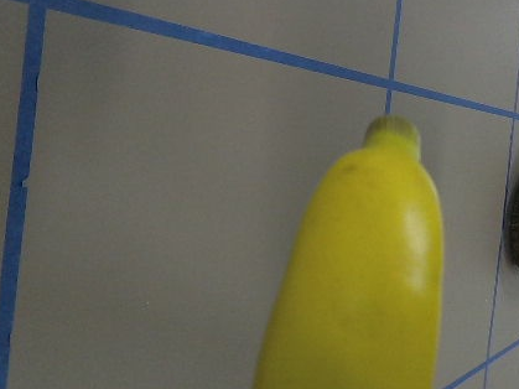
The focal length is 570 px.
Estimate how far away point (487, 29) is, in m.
0.79
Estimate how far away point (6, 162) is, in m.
0.31
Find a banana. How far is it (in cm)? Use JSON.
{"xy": [351, 337], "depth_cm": 11.3}
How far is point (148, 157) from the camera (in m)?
0.38
